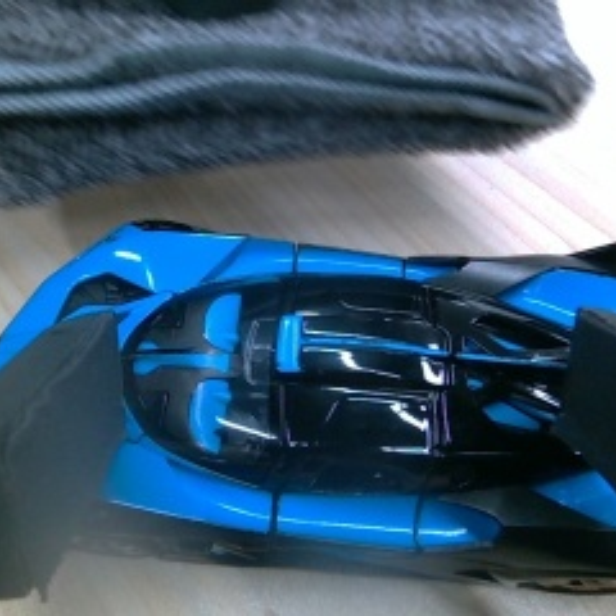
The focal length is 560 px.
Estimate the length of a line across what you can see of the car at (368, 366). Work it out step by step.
Actual size ≈ 6.2 cm
Edge pixels: (362, 567), (372, 254)
Size in pixels = √((372 - 362)² + (567 - 254)²) = 313 px
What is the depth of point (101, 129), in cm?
12.2
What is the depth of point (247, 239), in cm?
12.3
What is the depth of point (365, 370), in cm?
9.7
